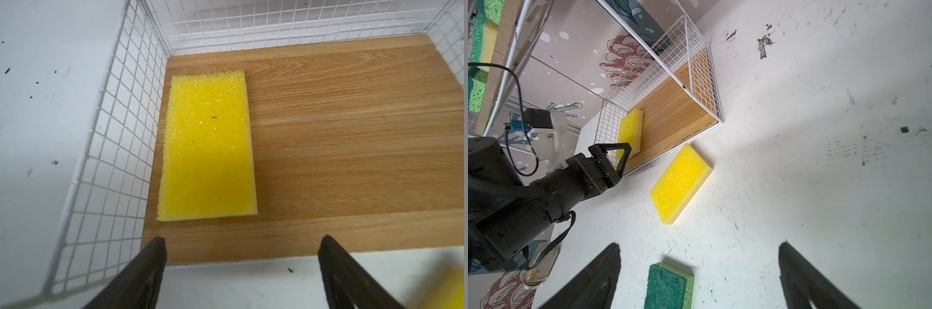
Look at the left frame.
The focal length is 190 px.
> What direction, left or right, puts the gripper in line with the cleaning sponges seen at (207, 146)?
left
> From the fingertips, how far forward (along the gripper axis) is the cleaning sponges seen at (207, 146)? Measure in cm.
6.8
